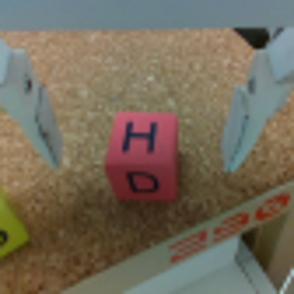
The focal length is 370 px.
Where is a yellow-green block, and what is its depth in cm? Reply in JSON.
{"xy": [12, 232], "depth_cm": 18.7}
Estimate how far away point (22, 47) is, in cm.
31.6
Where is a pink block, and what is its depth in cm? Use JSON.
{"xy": [141, 162], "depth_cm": 18.1}
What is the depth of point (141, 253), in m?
0.193
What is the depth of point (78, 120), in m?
0.255
